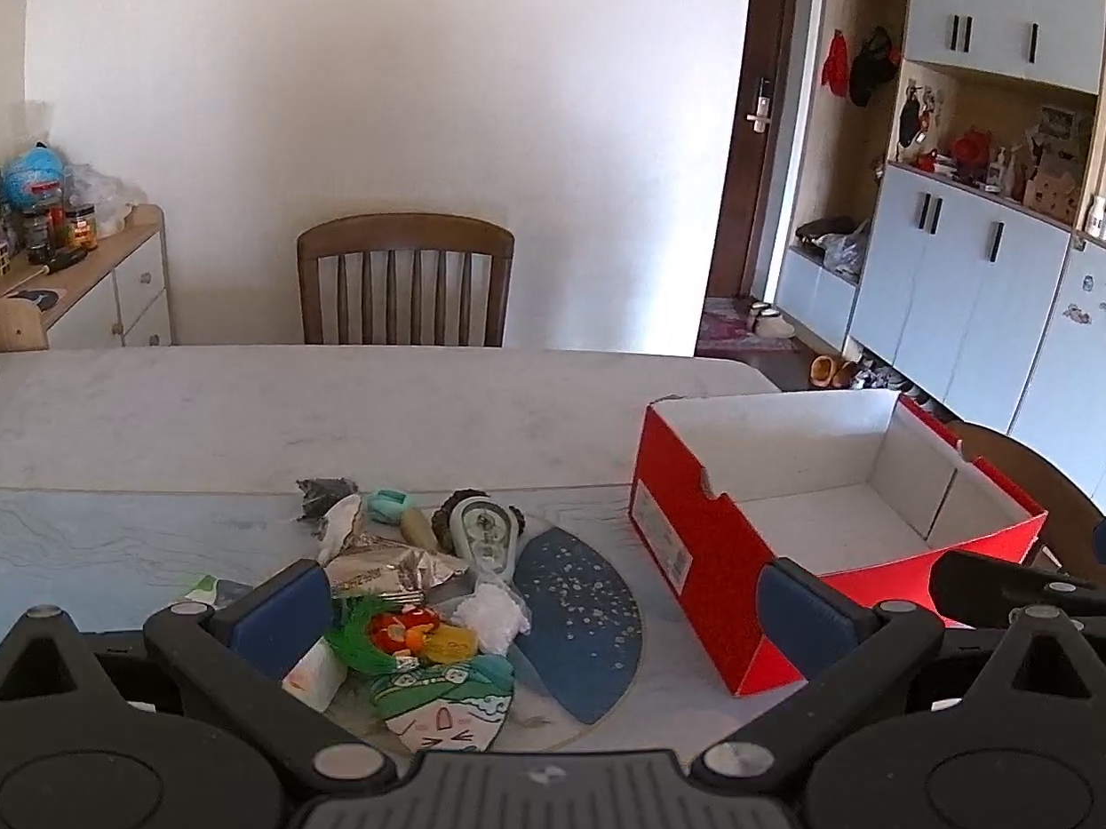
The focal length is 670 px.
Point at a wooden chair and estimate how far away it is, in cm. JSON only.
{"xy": [406, 282], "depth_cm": 135.8}
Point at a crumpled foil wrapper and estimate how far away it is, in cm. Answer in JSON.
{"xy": [393, 570], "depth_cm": 40.3}
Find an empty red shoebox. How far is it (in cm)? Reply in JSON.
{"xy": [819, 517], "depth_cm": 56.3}
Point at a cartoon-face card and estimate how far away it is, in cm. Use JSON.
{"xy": [446, 713], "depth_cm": 33.3}
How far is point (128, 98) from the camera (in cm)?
105.8
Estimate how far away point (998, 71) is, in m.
1.651
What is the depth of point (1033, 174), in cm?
180.5
